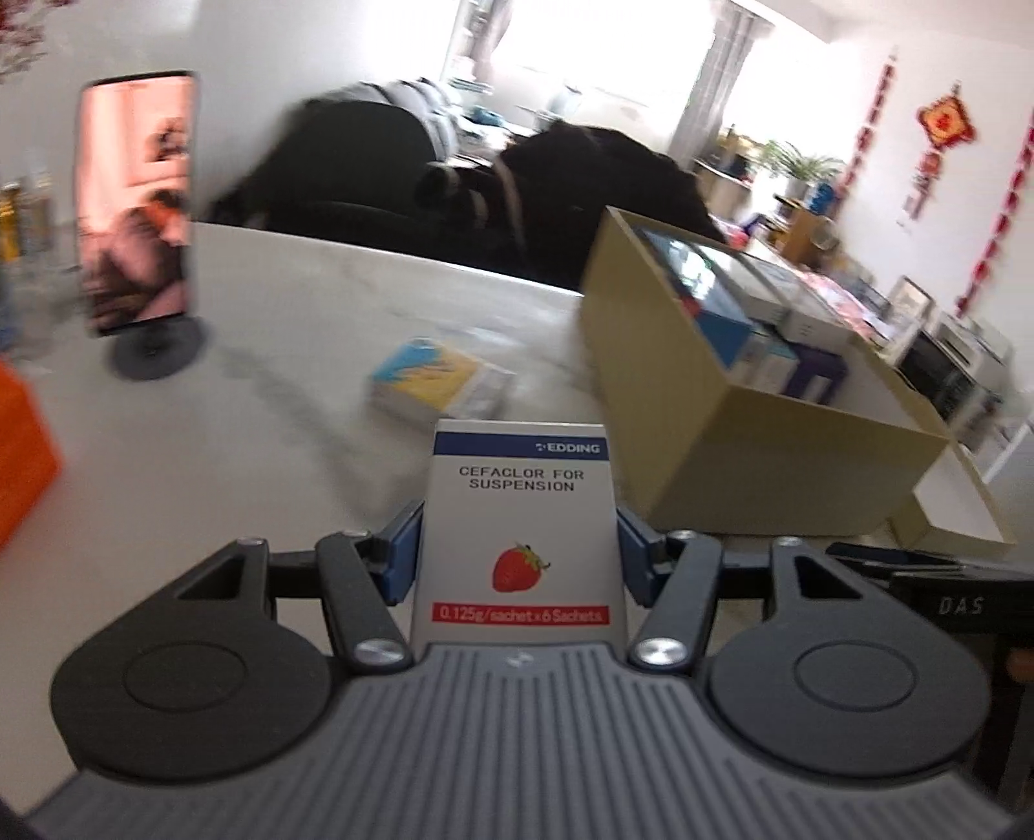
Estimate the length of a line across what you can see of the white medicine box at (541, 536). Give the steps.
Physical size: about 5.1 cm
Opposite edges: (419, 539), (618, 535)
Apparent size = sqrt((618 - 419)^2 + (539 - 535)^2) = 199 px
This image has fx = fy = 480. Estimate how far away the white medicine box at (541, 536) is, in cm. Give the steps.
Distance = focal length * physical size / apparent size = 480 * 5.1 / 199 = 12.3 cm
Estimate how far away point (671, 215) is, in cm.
98.1
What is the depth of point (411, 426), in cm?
30.4
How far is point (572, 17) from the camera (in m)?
3.388
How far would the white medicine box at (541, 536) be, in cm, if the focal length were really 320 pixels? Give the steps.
Distance = focal length * physical size / apparent size = 320 * 5.1 / 199 = 8.2 cm
